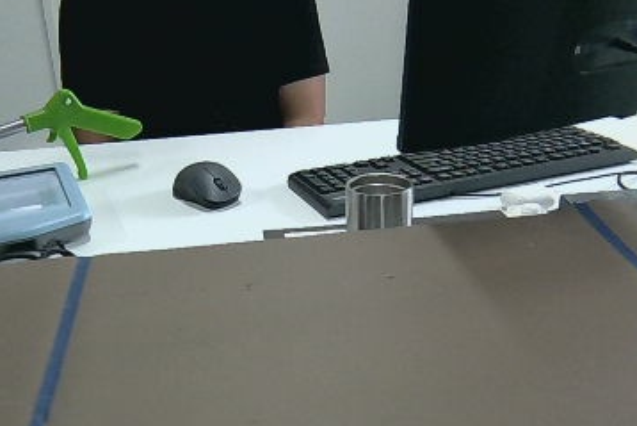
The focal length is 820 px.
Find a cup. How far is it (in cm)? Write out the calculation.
Position in the image: (378, 198)
Endpoints: (346, 201), (411, 201)
Apparent span = 411 - 346 = 65 px
Physical span ≈ 5.5 cm
Distance = focal length × physical span / apparent span = 820 × 5.5 / 65 = 69.4 cm
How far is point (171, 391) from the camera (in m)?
0.47
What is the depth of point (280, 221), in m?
0.96
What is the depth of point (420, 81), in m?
0.68
